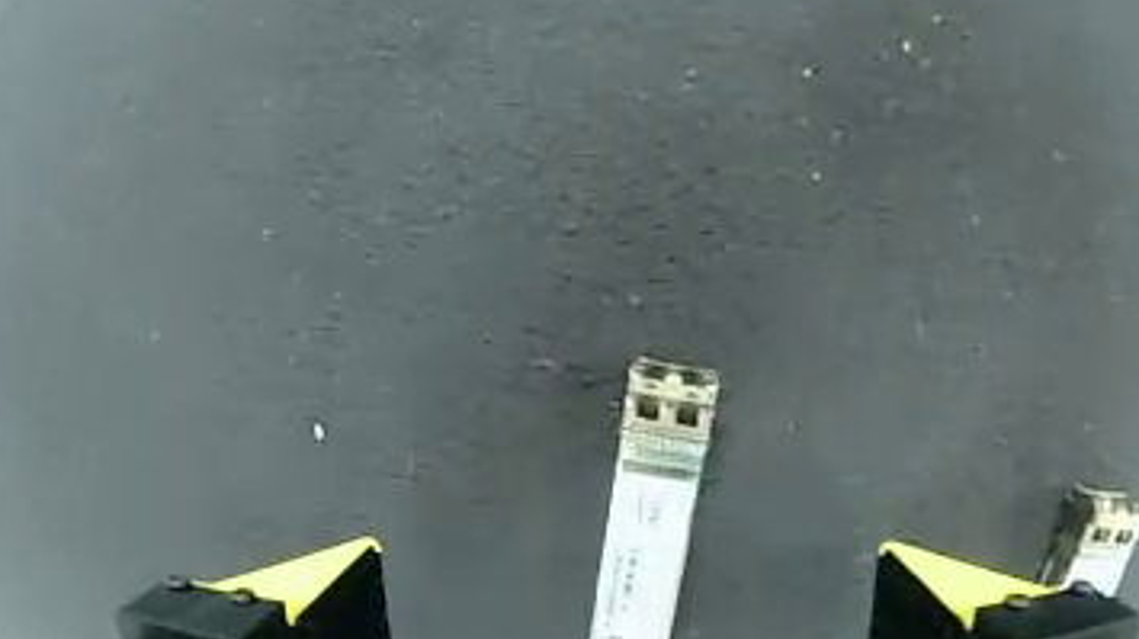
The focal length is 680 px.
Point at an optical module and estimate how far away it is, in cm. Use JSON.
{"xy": [646, 560], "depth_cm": 11.2}
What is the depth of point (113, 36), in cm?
12.2
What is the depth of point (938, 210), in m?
0.11
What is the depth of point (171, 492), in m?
0.13
